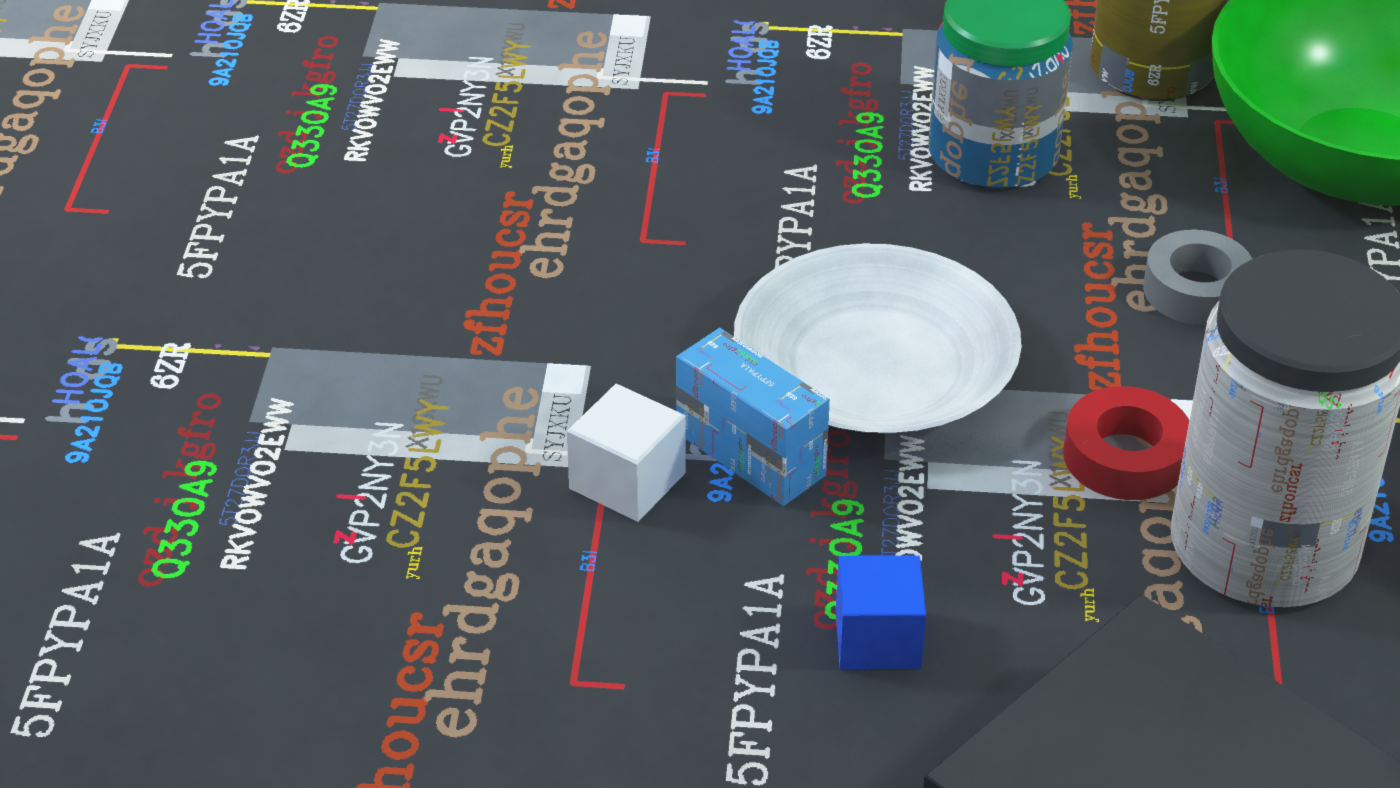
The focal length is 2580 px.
(1) How far do you reckon the jar seen at <1000, 90> is from the cube seen at <626, 452>? Don't use digits.
Solution: One foot.
(2) Could you figure out which of the jar seen at <1000, 90> and the point at <716, 723> is farther away?
Solution: The jar seen at <1000, 90>.
(3) Find the depth of the cube seen at <626, 452>. Don't use digits.
Solution: Four feet.
(4) Work out how much farther the point at <111, 194> lies from the camera than the point at <178, 712> does. Don't use digits.
Solution: One foot.
